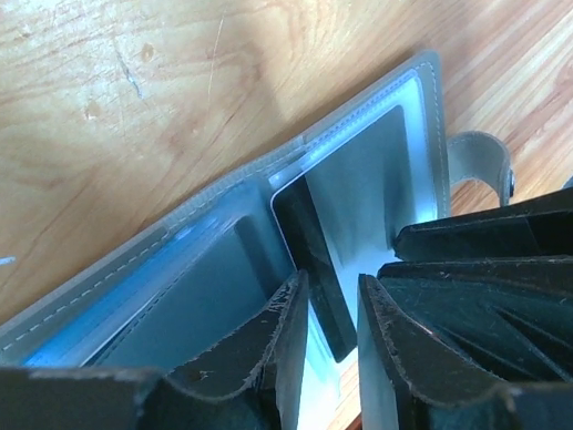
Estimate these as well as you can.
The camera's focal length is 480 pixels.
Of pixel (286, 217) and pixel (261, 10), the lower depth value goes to pixel (261, 10).
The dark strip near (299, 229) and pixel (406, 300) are 1.7 inches apart.
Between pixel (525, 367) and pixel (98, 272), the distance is 4.8 inches.
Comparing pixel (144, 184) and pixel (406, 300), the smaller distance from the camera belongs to pixel (144, 184).
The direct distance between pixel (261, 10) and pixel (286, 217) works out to 2.1 inches.
